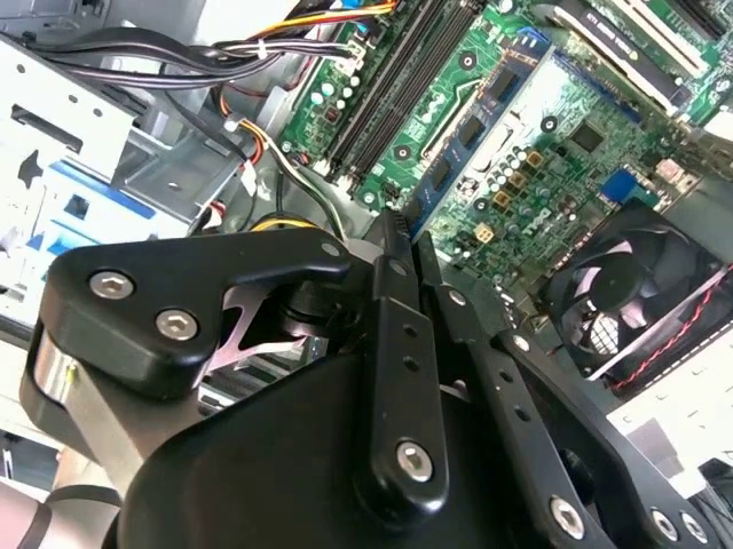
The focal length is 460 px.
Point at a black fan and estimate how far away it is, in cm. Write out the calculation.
Location: (639, 265)
Opposite edges: (568, 351), (683, 233)
Apparent size = sqrt((683 - 568)^2 + (351 - 233)^2) = 165 px
True size: about 9.3 cm
Depth = focal length * true size / apparent size = 460 * 9.3 / 165 = 25.9 cm
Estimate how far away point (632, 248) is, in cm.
27.6
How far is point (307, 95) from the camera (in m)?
0.315
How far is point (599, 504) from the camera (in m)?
0.090
